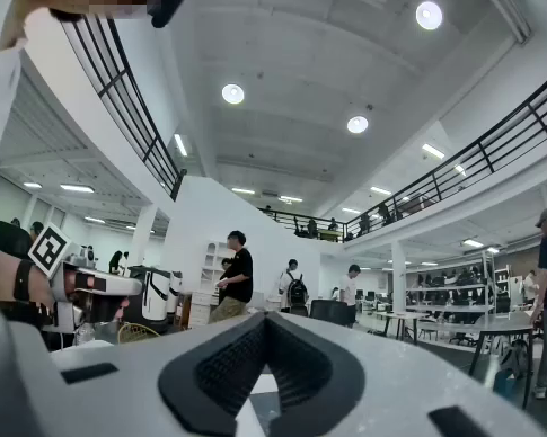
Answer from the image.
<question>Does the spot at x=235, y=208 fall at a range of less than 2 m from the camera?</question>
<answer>No</answer>
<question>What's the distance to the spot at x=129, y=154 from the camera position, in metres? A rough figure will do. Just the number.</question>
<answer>2.2</answer>
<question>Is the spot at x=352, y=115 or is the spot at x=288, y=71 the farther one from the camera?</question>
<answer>spot at x=352, y=115</answer>
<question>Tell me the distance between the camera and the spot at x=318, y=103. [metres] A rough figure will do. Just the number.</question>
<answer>4.3</answer>
